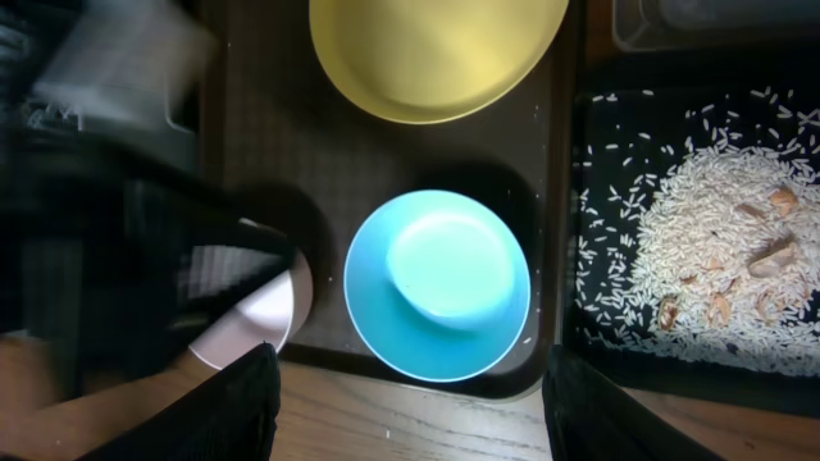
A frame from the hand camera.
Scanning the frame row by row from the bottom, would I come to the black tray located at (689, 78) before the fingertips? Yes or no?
no
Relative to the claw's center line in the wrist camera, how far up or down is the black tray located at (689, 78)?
5.0 centimeters up
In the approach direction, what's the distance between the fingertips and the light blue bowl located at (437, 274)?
18.8 centimeters
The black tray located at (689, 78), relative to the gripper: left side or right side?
right
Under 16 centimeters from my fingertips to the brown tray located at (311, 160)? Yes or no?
no
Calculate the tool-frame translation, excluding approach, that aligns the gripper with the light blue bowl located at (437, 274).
2.1 centimeters right, then 8.4 centimeters down
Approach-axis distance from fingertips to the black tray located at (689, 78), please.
19.3 centimeters
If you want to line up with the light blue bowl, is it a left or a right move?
right
